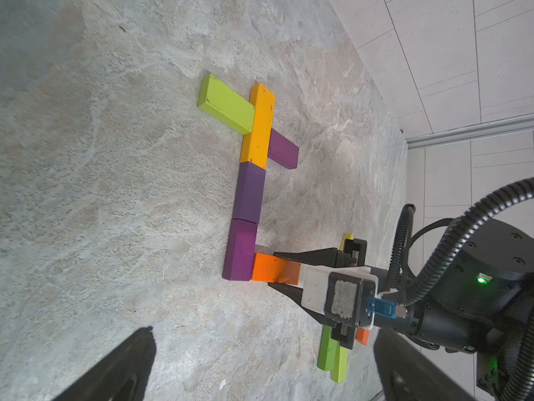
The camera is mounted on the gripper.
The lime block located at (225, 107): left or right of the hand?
left
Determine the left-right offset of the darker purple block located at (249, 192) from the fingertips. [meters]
left by 0.019
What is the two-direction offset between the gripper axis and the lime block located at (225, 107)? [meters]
left by 0.041, then up by 0.064
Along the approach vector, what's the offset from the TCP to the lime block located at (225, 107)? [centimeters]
18.5
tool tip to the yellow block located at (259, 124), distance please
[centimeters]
21.6
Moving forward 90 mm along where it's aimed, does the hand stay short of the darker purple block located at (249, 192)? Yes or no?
Yes
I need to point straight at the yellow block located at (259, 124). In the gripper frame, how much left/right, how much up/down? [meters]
left by 0.008, then up by 0.044
